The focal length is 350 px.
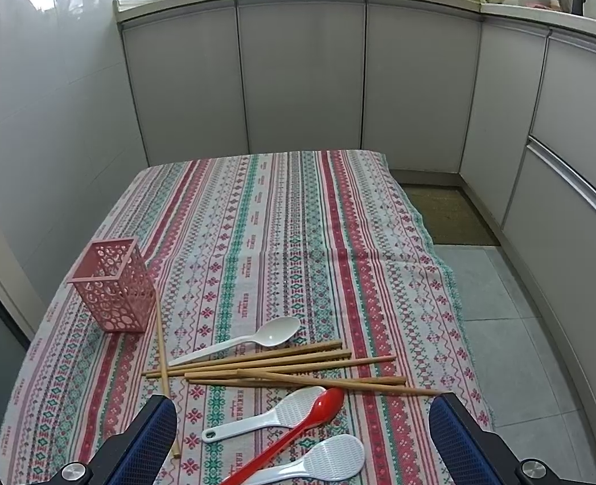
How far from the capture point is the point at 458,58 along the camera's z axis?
1021 mm

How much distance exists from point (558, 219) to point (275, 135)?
0.942 m

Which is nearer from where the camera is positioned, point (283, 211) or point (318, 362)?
point (318, 362)

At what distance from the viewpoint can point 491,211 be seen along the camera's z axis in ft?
3.468

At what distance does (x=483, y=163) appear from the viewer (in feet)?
3.575

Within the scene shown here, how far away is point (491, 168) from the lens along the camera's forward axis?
103.6 cm

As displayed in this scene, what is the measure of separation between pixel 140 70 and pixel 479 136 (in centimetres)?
120.5

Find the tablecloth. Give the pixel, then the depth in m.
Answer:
(280, 244), 0.552 m

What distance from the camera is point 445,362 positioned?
36.4 cm

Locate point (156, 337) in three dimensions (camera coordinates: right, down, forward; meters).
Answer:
(-0.180, 0.114, 0.408)

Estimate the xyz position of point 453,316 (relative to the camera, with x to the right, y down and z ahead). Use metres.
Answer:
(0.207, 0.092, 0.424)

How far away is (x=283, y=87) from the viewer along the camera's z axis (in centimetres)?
111.8

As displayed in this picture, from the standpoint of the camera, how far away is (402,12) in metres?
0.942

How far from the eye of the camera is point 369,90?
1.121m

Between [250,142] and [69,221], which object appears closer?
[69,221]

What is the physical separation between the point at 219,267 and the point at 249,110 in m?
0.832

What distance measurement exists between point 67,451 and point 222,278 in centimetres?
31.2
